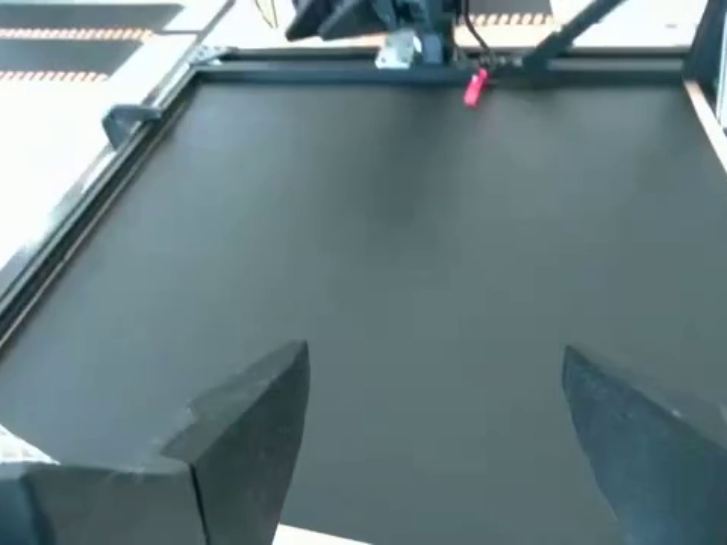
[INFO] proximity winner the spot at pixel (429, 412) vs the spot at pixel (76, 28): The spot at pixel (429, 412).
[INFO] distance camera to the spot at pixel (31, 439): 39.6 cm.
[INFO] distance the spot at pixel (429, 412) to the spot at pixel (64, 49): 332.8 cm.
[INFO] the spot at pixel (667, 303) ↔ the spot at pixel (220, 456) distance: 44.6 cm.
[INFO] range to the spot at pixel (220, 456): 6.6 cm.
[INFO] the spot at pixel (56, 292) z-depth: 50.1 cm.
[INFO] the spot at pixel (64, 49) depth estimate: 286.1 cm.
